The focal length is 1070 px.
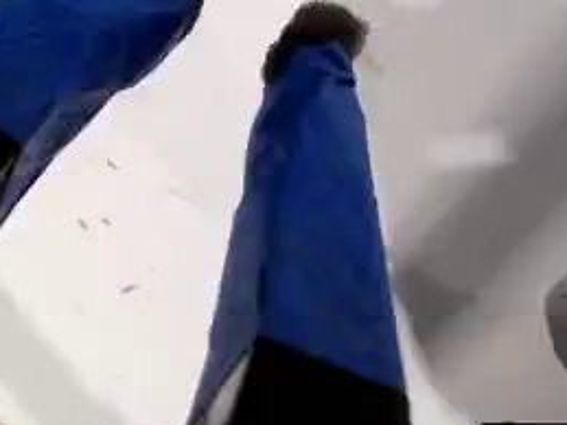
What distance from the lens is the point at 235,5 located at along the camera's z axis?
0.254 meters

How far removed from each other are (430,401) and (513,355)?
0.033m

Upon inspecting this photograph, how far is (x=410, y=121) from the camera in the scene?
0.253m

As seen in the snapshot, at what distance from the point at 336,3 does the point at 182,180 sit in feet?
0.245

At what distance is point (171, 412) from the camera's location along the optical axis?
0.346 meters

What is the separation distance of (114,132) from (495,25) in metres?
0.113

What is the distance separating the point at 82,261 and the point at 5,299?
0.037 meters

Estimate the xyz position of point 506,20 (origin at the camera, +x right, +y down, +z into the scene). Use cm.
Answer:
(4.8, -4.1, 22.8)

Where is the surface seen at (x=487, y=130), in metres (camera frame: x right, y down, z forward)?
(0.046, -0.019, 0.245)

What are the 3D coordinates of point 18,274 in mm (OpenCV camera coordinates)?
(-83, 19, 338)

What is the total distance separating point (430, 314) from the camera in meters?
0.285

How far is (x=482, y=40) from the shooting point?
0.762 ft

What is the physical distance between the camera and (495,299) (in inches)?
10.70

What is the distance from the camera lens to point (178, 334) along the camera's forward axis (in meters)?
0.326

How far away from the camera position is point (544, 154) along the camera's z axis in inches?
9.57

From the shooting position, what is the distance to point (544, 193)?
0.817 feet
